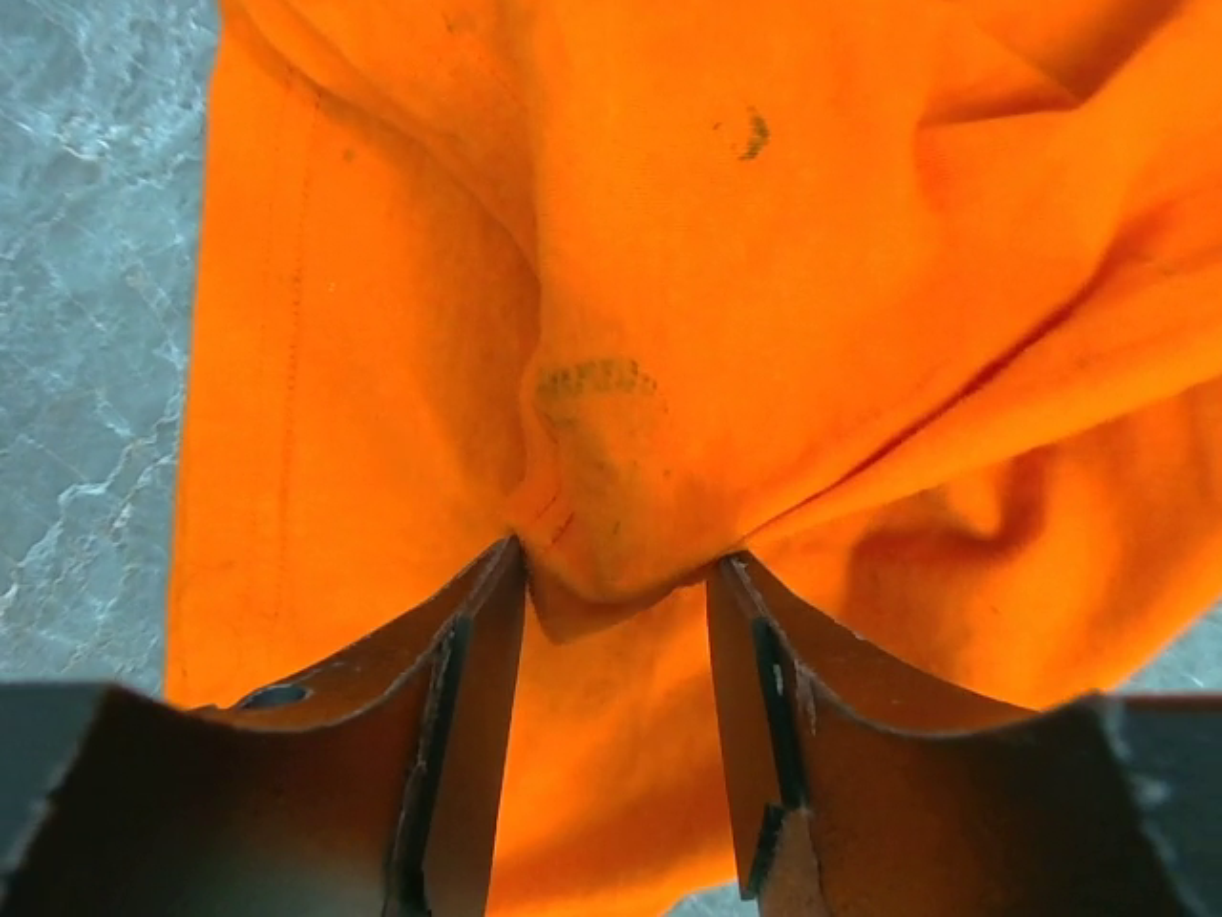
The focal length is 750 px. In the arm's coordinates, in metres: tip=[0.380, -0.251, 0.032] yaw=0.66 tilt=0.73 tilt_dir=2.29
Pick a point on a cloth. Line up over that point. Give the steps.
Cloth: pixel (837, 291)
Spot straight below the gripper: (613, 554)
Offset right in the picture ≈ 0.040 m
Offset up in the picture ≈ 0.050 m
Picture right, in the arm's axes = (cos(yaw), sin(yaw)) = (cos(0.66), sin(0.66)) = (0.790, 0.613)
Picture up, in the arm's axes = (-sin(yaw), cos(yaw)) = (-0.613, 0.790)
Move = offset right × picture right + offset up × picture up = 0.040 × (0.790, 0.613) + 0.050 × (-0.613, 0.790) = (0.001, 0.064) m
New position = tip + move = (0.380, -0.251) + (0.001, 0.064) = (0.381, -0.187) m
Length of the move = √(0.001² + 0.064²) = 0.064 m
Lined up already (within 0.02 m)? 0.064 ≥ 0.02, so no
